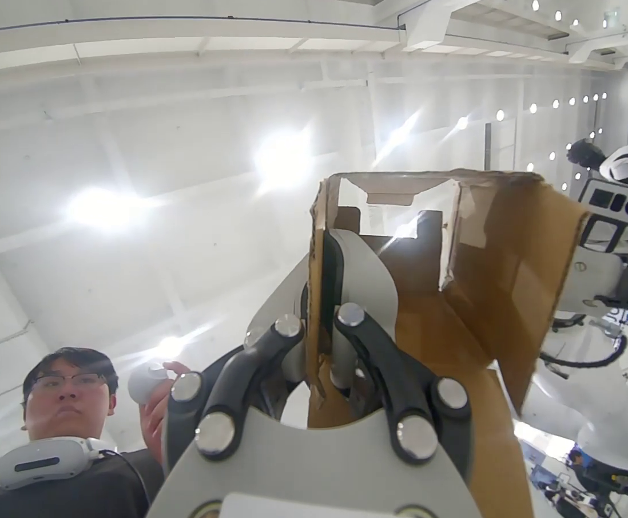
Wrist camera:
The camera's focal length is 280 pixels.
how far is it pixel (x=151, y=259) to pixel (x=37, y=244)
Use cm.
126.3 centimeters.
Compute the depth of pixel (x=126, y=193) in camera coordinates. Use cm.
322.9 centimeters.
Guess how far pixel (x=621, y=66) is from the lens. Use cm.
524.6 centimeters.
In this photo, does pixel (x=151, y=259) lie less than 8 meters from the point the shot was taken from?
Yep.
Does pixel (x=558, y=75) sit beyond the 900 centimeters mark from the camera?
Nope.
